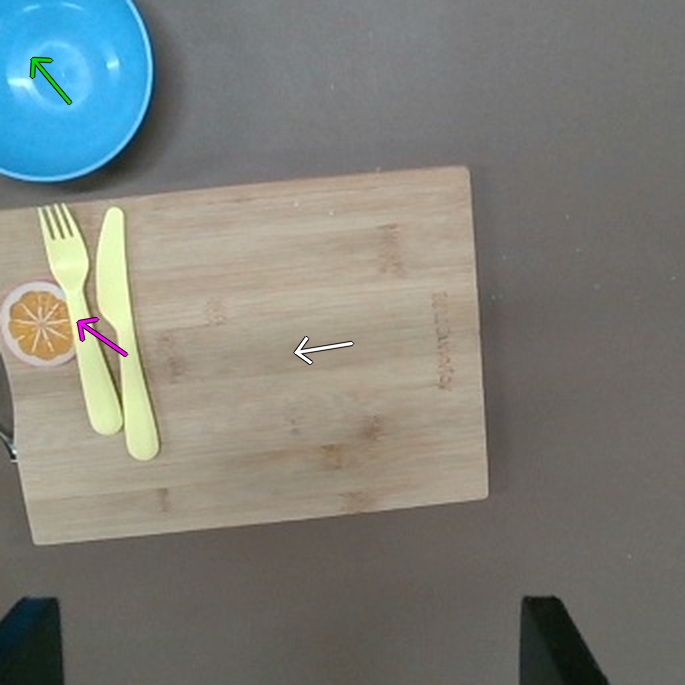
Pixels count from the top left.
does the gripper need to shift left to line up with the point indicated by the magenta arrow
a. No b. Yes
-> b
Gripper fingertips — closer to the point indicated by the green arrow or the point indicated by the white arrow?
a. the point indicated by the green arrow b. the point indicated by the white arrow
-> b
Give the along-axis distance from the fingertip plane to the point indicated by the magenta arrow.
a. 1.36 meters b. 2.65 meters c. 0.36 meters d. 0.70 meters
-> c
